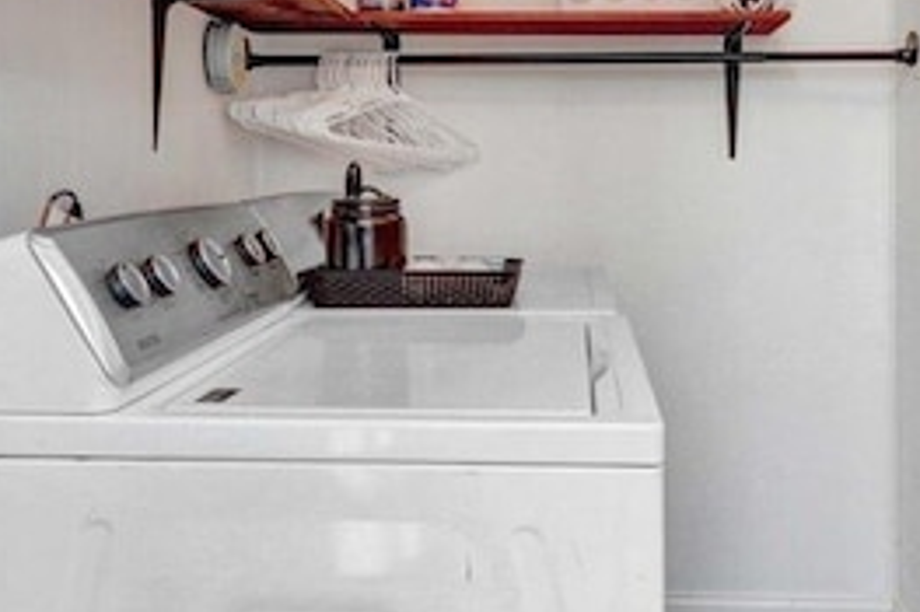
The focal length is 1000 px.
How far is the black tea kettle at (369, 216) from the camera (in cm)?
174.4
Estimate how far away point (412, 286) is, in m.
1.668
